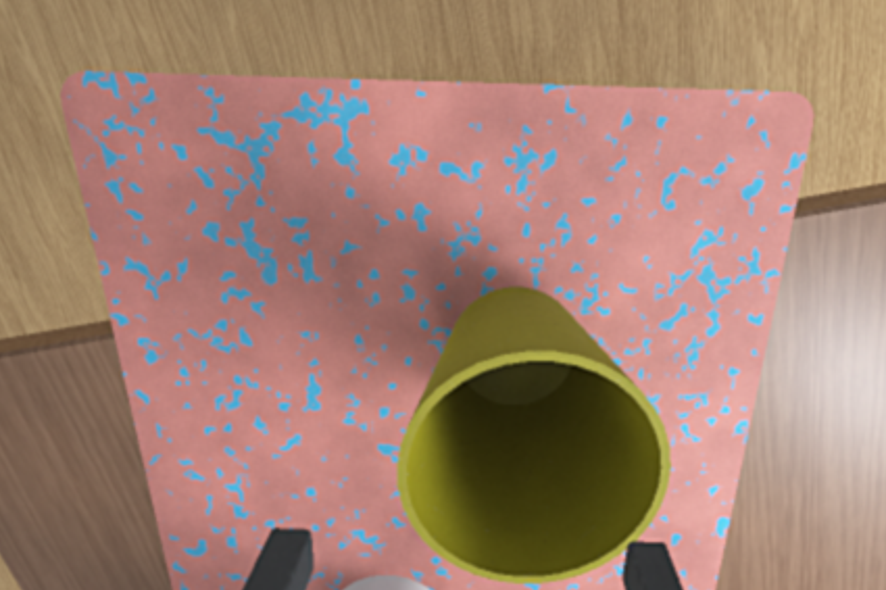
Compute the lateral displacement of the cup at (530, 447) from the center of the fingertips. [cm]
2.2 cm to the right
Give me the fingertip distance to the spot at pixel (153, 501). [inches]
about 9.9 in
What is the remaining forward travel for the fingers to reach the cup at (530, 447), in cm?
about 12.6 cm
